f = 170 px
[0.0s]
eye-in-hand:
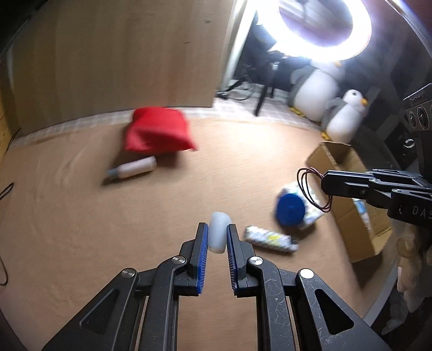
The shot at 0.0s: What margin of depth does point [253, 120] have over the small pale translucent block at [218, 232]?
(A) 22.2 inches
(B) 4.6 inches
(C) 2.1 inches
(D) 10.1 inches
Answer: D
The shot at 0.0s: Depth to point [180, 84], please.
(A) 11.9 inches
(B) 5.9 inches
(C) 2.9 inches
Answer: A
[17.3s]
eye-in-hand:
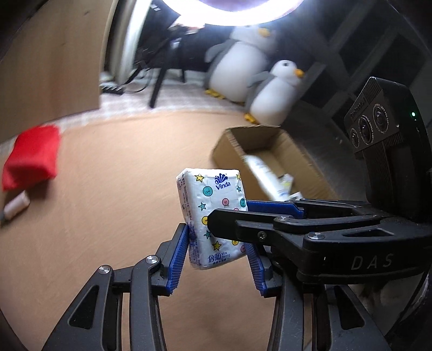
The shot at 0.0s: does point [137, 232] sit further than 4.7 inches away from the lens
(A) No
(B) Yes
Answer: B
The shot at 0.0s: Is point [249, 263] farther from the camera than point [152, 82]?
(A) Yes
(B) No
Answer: B
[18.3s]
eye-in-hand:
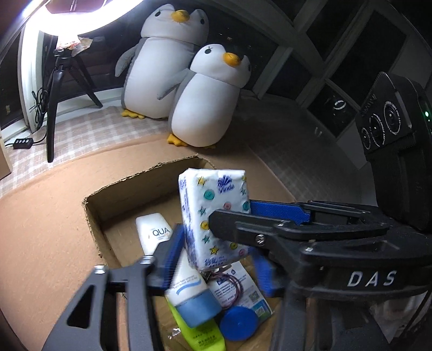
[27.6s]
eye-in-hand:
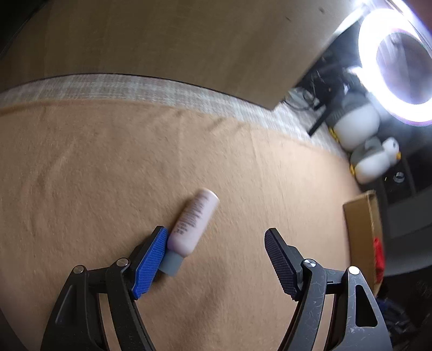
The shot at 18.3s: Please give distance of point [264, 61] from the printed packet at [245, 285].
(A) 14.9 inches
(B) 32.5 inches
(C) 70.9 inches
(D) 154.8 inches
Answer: B
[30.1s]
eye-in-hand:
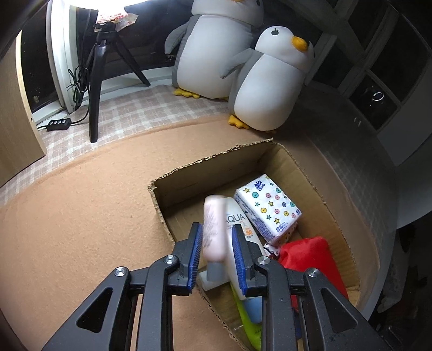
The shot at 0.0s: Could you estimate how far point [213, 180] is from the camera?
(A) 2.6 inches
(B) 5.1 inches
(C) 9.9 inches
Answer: C
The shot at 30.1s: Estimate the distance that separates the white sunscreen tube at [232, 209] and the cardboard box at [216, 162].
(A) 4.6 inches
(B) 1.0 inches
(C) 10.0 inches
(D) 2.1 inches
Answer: D
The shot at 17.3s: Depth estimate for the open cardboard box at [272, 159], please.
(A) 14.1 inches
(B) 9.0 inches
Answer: A
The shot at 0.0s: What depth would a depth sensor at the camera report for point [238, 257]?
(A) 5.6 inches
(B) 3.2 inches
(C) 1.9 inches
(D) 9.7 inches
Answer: B
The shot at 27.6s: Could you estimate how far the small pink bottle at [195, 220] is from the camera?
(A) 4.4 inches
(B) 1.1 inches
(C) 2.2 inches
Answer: A
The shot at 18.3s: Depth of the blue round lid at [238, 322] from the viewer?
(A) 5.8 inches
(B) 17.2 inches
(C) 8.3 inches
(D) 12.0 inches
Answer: A
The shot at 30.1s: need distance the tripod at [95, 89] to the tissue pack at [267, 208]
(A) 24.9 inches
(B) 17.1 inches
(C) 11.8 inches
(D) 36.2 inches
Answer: C
